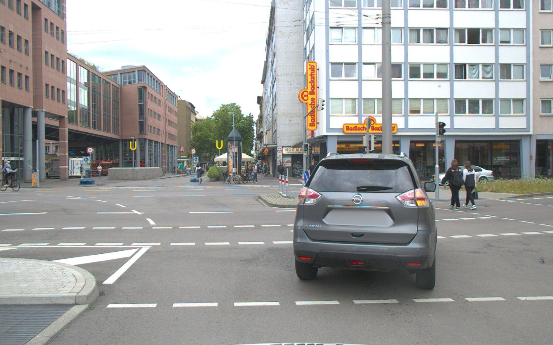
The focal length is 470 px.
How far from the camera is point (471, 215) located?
1456 centimetres

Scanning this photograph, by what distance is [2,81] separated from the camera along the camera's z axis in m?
39.5

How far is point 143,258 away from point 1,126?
37.8 meters

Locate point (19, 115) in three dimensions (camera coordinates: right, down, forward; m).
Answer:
(-24.35, -5.17, 44.80)

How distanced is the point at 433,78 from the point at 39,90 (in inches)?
1471

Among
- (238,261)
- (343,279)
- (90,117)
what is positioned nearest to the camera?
(343,279)

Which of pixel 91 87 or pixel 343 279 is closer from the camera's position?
pixel 343 279

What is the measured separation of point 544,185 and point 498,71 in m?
19.0

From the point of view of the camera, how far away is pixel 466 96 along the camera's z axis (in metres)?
39.2

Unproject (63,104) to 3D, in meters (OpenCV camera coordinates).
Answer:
(-23.46, -7.14, 52.06)

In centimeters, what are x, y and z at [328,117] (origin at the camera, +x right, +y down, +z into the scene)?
(428, -435, 3858)

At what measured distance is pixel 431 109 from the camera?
39.2 meters

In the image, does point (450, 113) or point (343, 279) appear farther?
point (450, 113)

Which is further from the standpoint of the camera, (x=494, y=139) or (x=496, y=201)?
(x=494, y=139)

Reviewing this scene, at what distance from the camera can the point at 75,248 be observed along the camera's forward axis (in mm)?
8669

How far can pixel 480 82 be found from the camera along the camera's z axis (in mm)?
39249

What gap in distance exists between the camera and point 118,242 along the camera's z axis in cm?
944

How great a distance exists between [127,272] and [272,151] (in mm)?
50491

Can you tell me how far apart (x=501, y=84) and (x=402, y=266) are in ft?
128

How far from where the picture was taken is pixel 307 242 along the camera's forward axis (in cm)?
556

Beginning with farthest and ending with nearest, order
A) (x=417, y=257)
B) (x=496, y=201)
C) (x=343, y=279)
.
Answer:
(x=496, y=201) → (x=343, y=279) → (x=417, y=257)

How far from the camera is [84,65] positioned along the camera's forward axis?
74.7 m

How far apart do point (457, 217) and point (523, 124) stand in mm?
29862
